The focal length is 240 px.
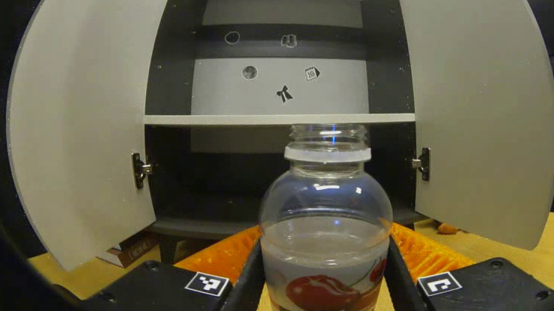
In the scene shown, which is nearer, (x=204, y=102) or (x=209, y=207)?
(x=209, y=207)

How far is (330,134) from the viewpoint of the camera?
9.9 centimetres

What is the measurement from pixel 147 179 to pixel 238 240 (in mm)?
269

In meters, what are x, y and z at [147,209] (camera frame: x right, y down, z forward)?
(-0.204, 0.102, 0.330)

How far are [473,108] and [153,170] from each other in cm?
47.1

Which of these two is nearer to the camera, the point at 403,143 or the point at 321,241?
the point at 321,241

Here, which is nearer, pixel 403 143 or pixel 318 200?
pixel 318 200

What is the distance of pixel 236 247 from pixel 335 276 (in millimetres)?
60

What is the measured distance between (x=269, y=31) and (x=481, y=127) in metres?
0.563

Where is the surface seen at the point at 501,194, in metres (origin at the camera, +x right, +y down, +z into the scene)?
(0.234, 0.064, 0.175)

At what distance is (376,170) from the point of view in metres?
0.536

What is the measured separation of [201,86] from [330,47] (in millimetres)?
364

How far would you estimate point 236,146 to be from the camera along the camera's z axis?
0.596 meters

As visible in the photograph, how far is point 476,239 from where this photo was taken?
383mm

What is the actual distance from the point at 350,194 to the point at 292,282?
0.054m

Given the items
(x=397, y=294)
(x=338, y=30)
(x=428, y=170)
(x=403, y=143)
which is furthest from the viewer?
(x=338, y=30)

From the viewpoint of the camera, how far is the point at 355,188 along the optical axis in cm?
9.7

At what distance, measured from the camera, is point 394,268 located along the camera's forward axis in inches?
3.72

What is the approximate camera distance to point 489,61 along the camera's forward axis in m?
0.166

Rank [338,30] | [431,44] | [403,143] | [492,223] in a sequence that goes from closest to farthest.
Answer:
[492,223] → [431,44] → [403,143] → [338,30]

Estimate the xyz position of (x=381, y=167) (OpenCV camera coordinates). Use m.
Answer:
(0.231, 0.037, 0.510)

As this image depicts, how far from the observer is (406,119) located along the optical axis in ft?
1.102

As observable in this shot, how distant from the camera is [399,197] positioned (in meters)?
0.427
